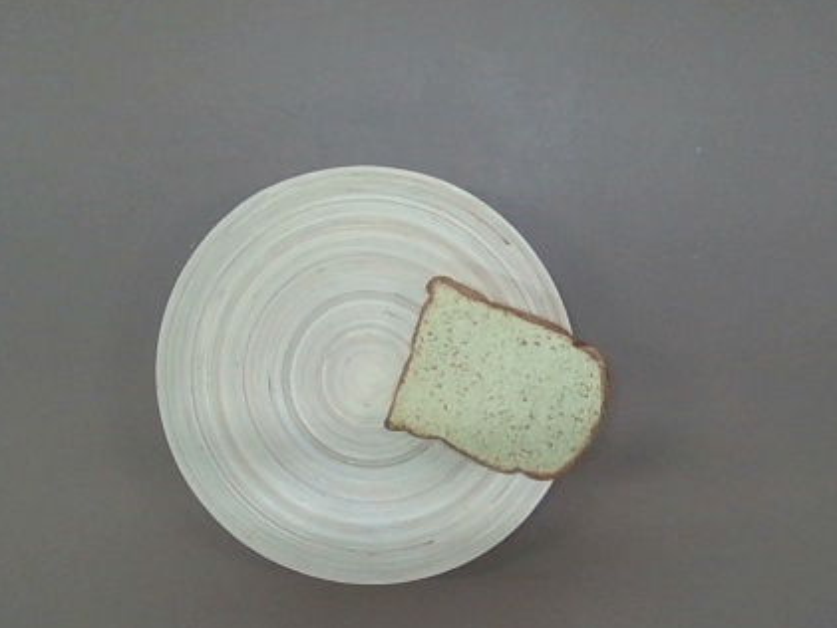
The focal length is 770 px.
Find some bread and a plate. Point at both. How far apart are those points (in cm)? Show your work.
Bread: pixel (500, 384), depth ≈ 53.4 cm
Plate: pixel (295, 305), depth ≈ 56.1 cm
Gap in the image plane ≈ 15.8 cm
Depth gap = 56.1 - 53.4 = 2.7 cm
Straight-line distance = sqrt(gap in the image plane^2 + depth gap^2) = sqrt(15.8^2 + 2.7^2) = 16.0 cm
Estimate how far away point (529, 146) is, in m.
0.552
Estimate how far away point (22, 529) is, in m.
0.610
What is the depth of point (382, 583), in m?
0.572
